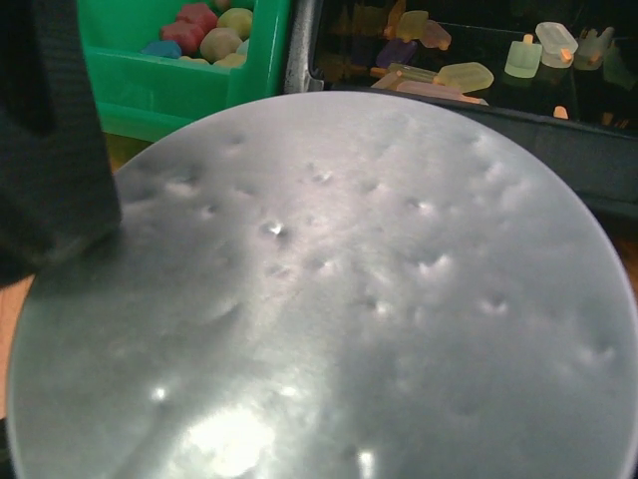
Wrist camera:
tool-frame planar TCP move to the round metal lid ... right: 0.3 cm, up: 4.4 cm
